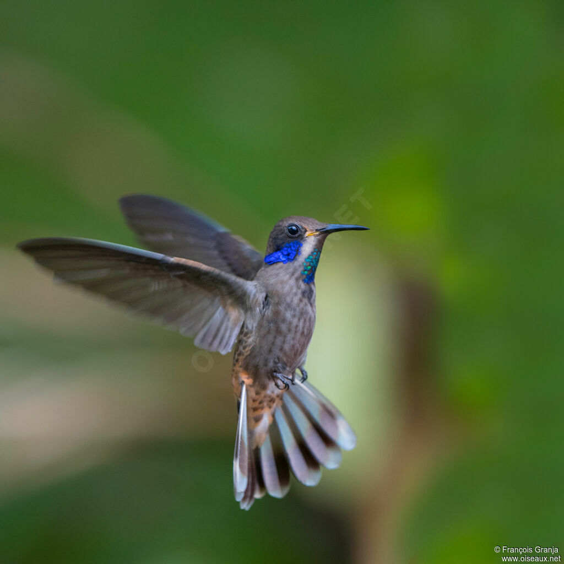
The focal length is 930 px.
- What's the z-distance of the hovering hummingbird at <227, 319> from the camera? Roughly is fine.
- 29 cm
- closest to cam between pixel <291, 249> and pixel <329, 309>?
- Pixel <291, 249>
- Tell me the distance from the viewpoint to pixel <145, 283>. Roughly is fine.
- 27 cm
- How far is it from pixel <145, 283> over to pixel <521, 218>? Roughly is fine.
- 21 cm
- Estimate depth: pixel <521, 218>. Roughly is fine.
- 42 cm
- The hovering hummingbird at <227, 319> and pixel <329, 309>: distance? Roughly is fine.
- 13 cm
